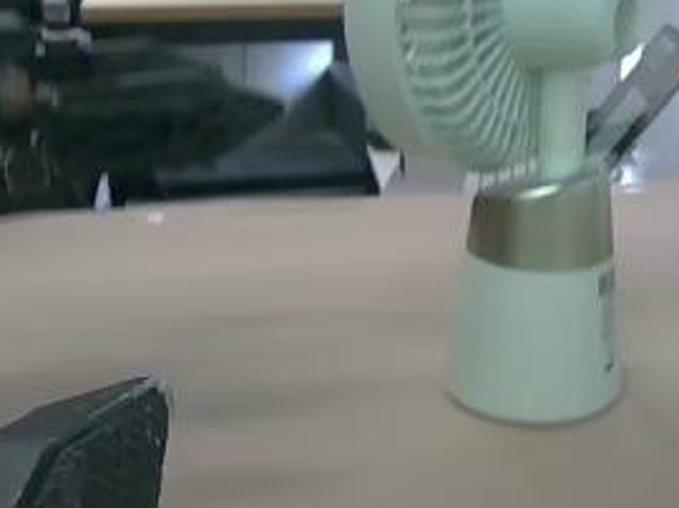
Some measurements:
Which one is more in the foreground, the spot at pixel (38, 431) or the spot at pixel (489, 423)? The spot at pixel (38, 431).
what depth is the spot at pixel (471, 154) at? 384 millimeters.
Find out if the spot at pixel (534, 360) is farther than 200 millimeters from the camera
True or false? True.
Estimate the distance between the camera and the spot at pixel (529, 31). 375 millimeters.
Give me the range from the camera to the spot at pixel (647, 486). 370 millimeters.
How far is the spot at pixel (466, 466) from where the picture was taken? 388 millimeters.
